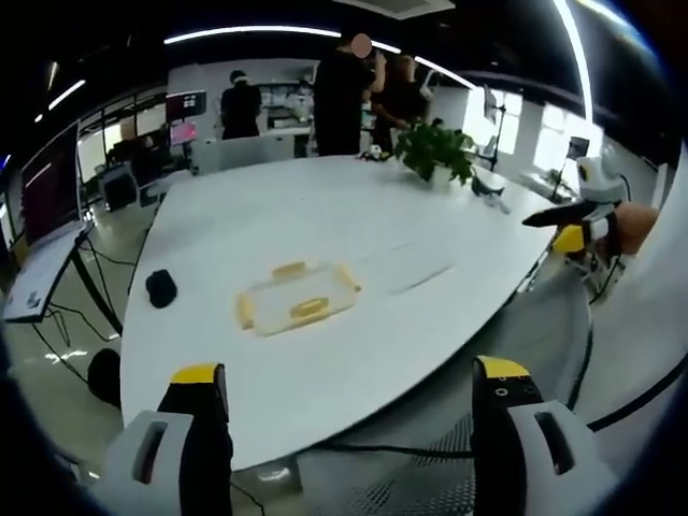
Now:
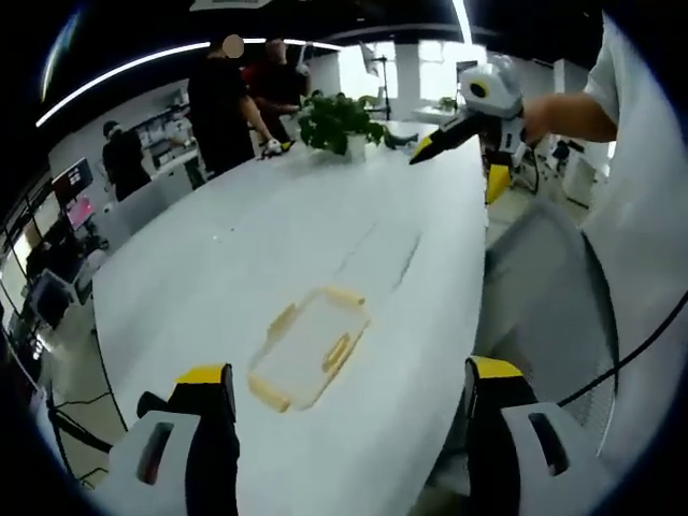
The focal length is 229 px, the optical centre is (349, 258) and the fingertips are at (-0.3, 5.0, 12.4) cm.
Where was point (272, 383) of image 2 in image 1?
[254, 308]
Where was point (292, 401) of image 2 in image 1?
[254, 326]
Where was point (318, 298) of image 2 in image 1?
[329, 271]
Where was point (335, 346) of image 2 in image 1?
[310, 301]
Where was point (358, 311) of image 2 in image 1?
[351, 294]
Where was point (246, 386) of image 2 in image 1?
[234, 301]
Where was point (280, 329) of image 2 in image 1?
[284, 277]
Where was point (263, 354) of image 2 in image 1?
[263, 287]
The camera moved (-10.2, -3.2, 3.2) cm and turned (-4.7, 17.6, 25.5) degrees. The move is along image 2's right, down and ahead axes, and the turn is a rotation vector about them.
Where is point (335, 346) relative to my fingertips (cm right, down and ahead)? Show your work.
Match in image 1: (310, 301)
Lens distortion: small
Corrected for the turn = (310, 301) rotated by (4.7, -17.6, -25.5) degrees = (256, 315)
Parallax in x = 256 - 335 = -79 px
Pixels from centre = 256 - 349 = -93 px
Depth = (focal length * move right - pixels from centre * move ahead) / parallax = (229 * (-10.2) - (-93) * 3.2) / (-79) = (-2335.8 - (-297.6)) / (-79) = -2038.2 / (-79) = 25.8 cm
Right of the camera ≈ -1.6 cm
Down from the camera ≈ 10.5 cm
Offset = (right, down, depth) - fingertips = (-1.6, 10.5, 25.8) - (-0.3, 5.0, 12.4) = (-1.3, 5.5, 13.4) cm
If I closed now, would that point be between the fingertips? no
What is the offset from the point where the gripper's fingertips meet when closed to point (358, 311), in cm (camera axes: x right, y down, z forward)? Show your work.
Match in image 1: (351, 294)
Lens distortion: small
Corrected for the turn = (351, 294) rotated by (4.7, -17.6, -25.5) degrees = (293, 288)
Parallax in x = 293 - 358 = -65 px
Pixels from centre = 293 - 349 = -56 px
Depth = (focal length * move right - pixels from centre * move ahead) / parallax = (229 * (-10.2) - (-56) * 3.2) / (-65) = (-2335.8 - (-179.2)) / (-65) = -2156.6 / (-65) = 33.2 cm
Right of the camera = (x - centre x) * depth / focal length = (358 - 349) * 33.2 / 229 = 1.3 cm
Down from the camera = (y - centre y) * depth / focal length = (311 - 258) * 33.2 / 229 = 7.7 cm
Offset = (right, down, depth) - fingertips = (1.3, 7.7, 33.2) - (-0.3, 5.0, 12.4) = (1.6, 2.7, 20.8) cm
If I closed now, would that point be between the fingertips? no
